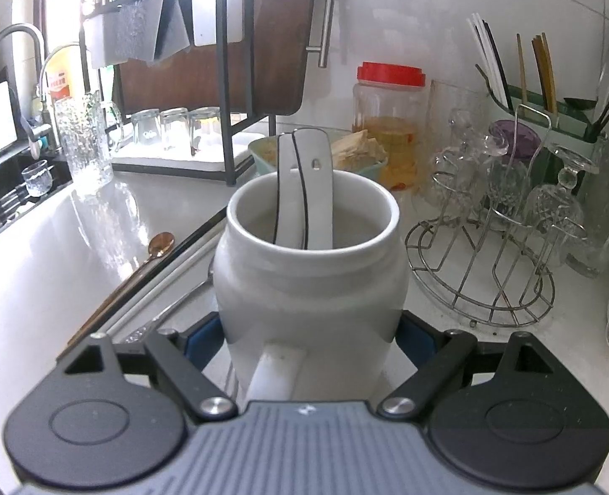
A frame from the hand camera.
Which is the more distant of pixel (121, 307) and pixel (398, 106)?
=> pixel (398, 106)
Can you tell how far pixel (168, 234) is from the camera?
=> approx. 30.6 centimetres
If you measured from the camera, would pixel (223, 323) or pixel (213, 231) be closer?
=> pixel (223, 323)
